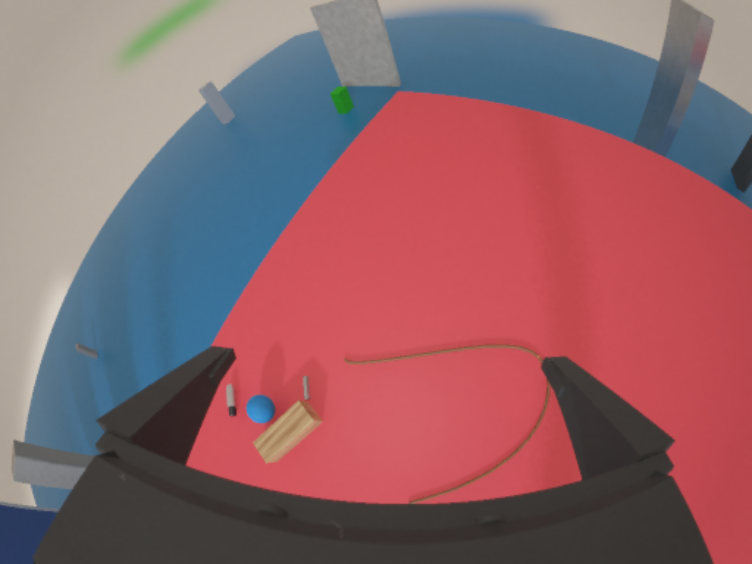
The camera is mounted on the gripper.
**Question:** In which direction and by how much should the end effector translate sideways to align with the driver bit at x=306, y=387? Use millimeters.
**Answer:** left by 106 mm

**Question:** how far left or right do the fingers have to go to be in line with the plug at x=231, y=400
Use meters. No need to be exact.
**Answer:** left by 0.23 m

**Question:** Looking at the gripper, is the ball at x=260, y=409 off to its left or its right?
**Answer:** left

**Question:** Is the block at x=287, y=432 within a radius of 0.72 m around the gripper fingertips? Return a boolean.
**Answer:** true

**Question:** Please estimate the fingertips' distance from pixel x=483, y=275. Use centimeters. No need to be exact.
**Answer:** 32 cm

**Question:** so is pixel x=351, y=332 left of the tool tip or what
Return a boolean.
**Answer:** true

